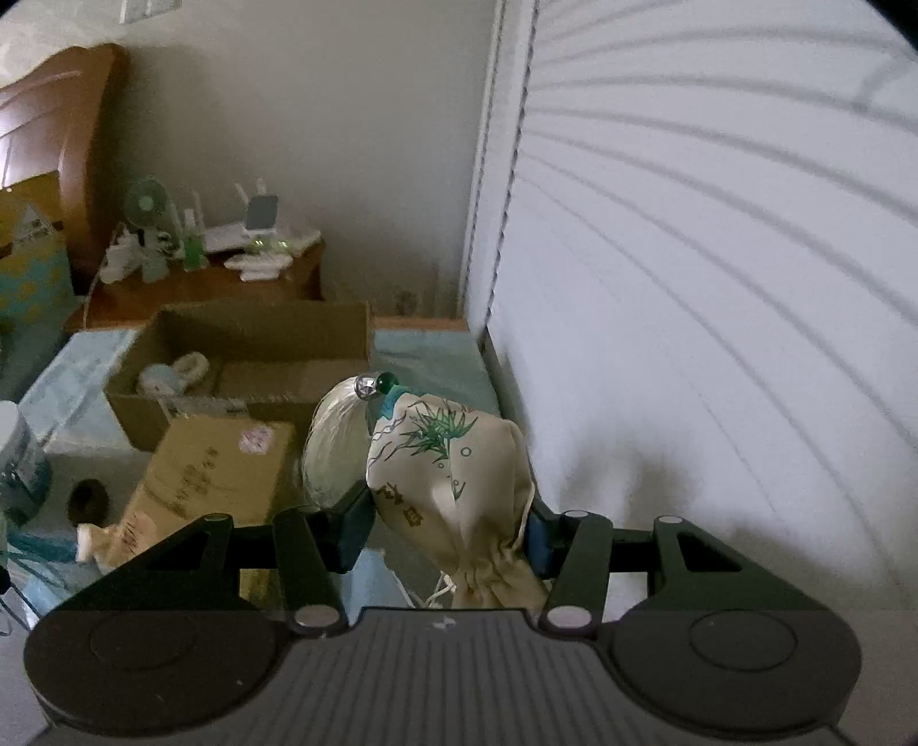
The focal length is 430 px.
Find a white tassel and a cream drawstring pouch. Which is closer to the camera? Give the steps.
White tassel: at (336, 451), depth ≈ 15.0 cm
Cream drawstring pouch: at (447, 470), depth ≈ 11.2 cm
Compare the depths: 11.2 < 15.0
Closer to the camera: cream drawstring pouch
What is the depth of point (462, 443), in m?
0.11
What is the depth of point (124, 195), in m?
0.75
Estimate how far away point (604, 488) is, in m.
0.23
